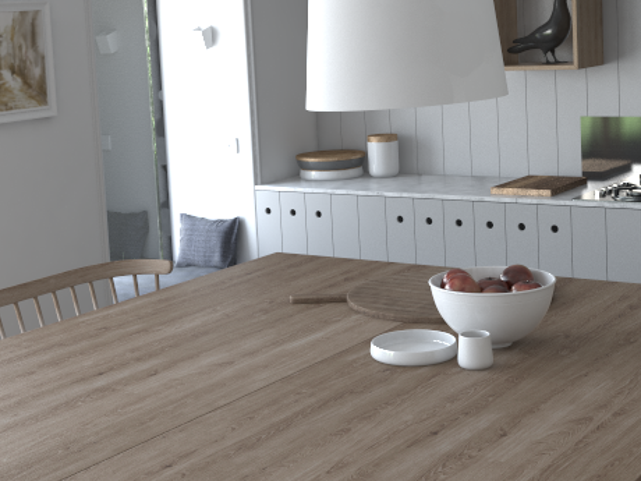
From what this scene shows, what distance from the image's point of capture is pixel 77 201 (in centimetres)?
517

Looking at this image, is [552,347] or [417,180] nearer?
[552,347]

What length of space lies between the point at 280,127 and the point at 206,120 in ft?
1.25

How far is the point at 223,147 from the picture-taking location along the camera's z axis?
20.4 feet

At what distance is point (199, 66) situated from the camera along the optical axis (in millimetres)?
6230

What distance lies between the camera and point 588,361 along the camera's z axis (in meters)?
2.94

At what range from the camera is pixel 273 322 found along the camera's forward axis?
3.45 m

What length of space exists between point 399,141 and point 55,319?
2.08 metres

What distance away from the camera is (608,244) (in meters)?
5.15

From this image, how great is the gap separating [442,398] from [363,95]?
692 mm

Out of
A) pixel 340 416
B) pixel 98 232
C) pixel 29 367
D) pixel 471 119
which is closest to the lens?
pixel 340 416

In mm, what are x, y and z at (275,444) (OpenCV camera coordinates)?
(-90, 405, 2499)

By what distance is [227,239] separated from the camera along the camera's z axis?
6.22 meters

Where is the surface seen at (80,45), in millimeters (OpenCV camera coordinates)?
(-1013, -820, 5109)

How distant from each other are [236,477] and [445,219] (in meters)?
3.36

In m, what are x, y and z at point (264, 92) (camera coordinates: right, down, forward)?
(-0.29, -0.75, 6.17)

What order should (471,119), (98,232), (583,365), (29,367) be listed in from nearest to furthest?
(583,365)
(29,367)
(98,232)
(471,119)

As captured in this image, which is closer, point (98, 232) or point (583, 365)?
point (583, 365)

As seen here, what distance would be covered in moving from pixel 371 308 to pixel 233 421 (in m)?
0.91

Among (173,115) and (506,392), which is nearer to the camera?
(506,392)

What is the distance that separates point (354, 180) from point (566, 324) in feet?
9.72

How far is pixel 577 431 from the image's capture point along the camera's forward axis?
2485 millimetres

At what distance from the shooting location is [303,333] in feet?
10.9
